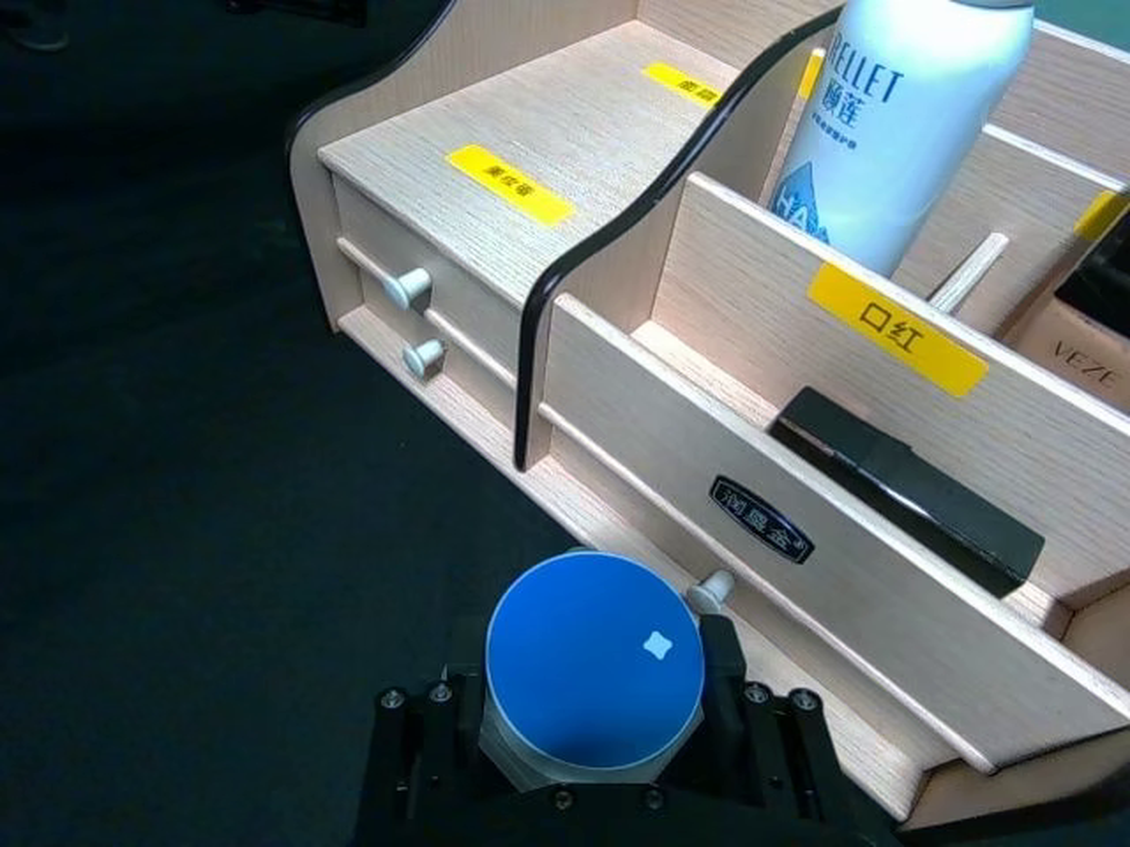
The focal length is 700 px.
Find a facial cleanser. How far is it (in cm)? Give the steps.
Location: (899, 124)
Edge pixels: (821, 70), (971, 145)
Size in pixels = sqrt((971 - 821)^2 + (145 - 70)^2) = 168 px
True size: about 4.2 cm
Distance from the camera = focal length * true size / size in pixels = 700 * 4.2 / 168 = 17.5 cm
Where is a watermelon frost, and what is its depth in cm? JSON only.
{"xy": [595, 662], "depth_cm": 15.8}
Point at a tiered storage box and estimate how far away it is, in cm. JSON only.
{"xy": [583, 106], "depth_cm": 26.7}
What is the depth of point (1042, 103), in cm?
22.8
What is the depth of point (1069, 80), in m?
0.22
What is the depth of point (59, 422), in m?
0.26
